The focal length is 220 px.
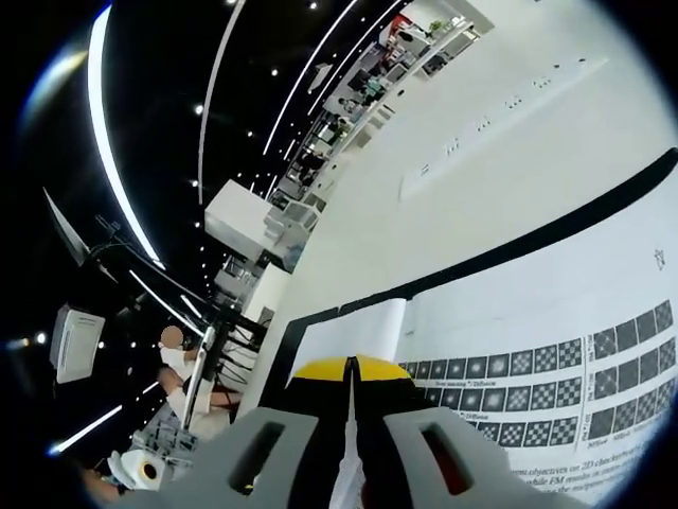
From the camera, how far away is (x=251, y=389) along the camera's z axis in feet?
1.149

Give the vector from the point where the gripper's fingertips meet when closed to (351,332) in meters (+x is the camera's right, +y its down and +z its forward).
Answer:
(-0.002, -0.008, 0.033)

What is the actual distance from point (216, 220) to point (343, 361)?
4721mm

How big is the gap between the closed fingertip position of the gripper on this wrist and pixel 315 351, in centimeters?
8.4

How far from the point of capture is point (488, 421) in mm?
45

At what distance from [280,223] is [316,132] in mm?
2761

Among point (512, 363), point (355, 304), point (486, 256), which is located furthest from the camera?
point (355, 304)

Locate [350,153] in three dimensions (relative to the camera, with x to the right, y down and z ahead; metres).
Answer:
(0.025, -1.228, 2.389)

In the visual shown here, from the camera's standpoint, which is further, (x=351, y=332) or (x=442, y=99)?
(x=442, y=99)

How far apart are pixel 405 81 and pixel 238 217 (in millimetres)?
3830

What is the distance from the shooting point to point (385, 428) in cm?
5.0

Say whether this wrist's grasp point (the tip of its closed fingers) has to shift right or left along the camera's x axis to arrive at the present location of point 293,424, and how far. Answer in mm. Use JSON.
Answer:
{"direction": "left", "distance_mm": 20}

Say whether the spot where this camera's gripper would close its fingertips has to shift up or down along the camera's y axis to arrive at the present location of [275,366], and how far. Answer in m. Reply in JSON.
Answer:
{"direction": "down", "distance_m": 0.095}

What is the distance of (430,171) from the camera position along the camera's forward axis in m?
0.198

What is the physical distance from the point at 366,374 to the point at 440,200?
135 mm

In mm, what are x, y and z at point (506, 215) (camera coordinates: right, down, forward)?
(83, -23, 94)

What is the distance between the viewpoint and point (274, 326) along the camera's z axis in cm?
44.4

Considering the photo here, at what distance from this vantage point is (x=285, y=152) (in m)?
4.955

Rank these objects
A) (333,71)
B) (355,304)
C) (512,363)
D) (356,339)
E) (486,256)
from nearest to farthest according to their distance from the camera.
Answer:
(512,363), (486,256), (356,339), (355,304), (333,71)

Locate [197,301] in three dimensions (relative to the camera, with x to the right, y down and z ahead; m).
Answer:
(-0.442, 0.124, 0.542)

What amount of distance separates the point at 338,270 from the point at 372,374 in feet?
0.636

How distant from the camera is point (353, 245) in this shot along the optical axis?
279 mm

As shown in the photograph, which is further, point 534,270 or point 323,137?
point 323,137

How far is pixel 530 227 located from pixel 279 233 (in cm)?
405.2

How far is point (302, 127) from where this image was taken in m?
4.829

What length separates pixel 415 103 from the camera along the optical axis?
0.441m

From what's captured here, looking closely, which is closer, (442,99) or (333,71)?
(442,99)
